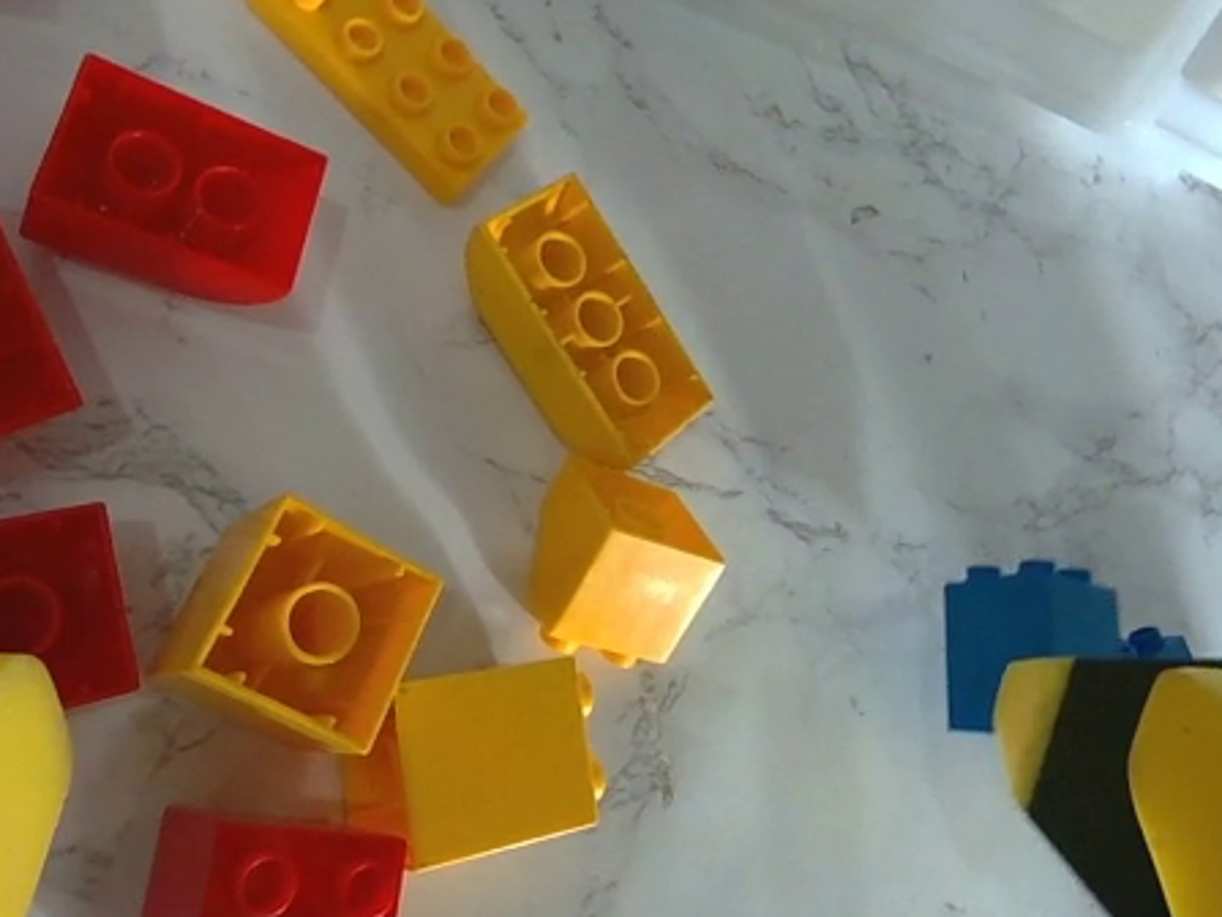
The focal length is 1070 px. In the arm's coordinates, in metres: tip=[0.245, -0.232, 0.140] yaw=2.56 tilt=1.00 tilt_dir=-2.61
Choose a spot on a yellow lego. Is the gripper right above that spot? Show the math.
Yellow lego: at (334, 1)
Where the gripper would land: (261, 730)
Offset right in the picture: about 0.004 m
Offset up in the picture: about 0.157 m
Picture right, in the arm's axes = (cos(yaw), sin(yaw)) = (cos(2.56), sin(2.56)) = (-0.836, 0.549)
Picture up, in the arm's axes = (-sin(yaw), cos(yaw)) = (-0.549, -0.836)
Move = offset right * picture right + offset up * picture up = 0.004 * (-0.836, 0.549) + 0.157 * (-0.549, -0.836) = (-0.090, -0.129) m
Target = tip + move = (0.245, -0.232) + (-0.090, -0.129) = (0.155, -0.361) m
Length of the move = sqrt((-0.090)^2 + (-0.129)^2) = 0.157 m
Lined up (within 0.02 m)? 0.157 >= 0.02, so no
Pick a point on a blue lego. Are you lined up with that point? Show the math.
Blue lego: at (1043, 609)
Where the gripper would land: (261, 730)
Offset right in the picture: about 0.201 m
Offset up in the picture: about 0.035 m
Picture right, in the arm's axes = (cos(yaw), sin(yaw)) = (cos(2.56), sin(2.56)) = (-0.836, 0.549)
Picture up, in the arm's axes = (-sin(yaw), cos(yaw)) = (-0.549, -0.836)
Move = offset right * picture right + offset up * picture up = 0.201 * (-0.836, 0.549) + 0.035 * (-0.549, -0.836) = (-0.187, 0.081) m
Target = tip + move = (0.245, -0.232) + (-0.187, 0.081) = (0.058, -0.151) m
Length of the move = sqrt((-0.187)^2 + 0.081^2) = 0.204 m
Lined up (within 0.02 m)? 0.204 >= 0.02, so no
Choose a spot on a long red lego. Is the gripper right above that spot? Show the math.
Long red lego: at (159, 186)
Where the gripper would land: (261, 730)
Offset right in the picture: about -0.027 m
Offset up in the picture: about 0.096 m
Picture right, in the arm's axes = (cos(yaw), sin(yaw)) = (cos(2.56), sin(2.56)) = (-0.836, 0.549)
Picture up, in the arm's axes = (-sin(yaw), cos(yaw)) = (-0.549, -0.836)
Move = offset right * picture right + offset up * picture up = -0.027 * (-0.836, 0.549) + 0.096 * (-0.549, -0.836) = (-0.030, -0.095) m
Target = tip + move = (0.245, -0.232) + (-0.030, -0.095) = (0.215, -0.327) m
Length of the move = sqrt((-0.030)^2 + (-0.095)^2) = 0.100 m
Lined up (within 0.02 m)? 0.100 >= 0.02, so no
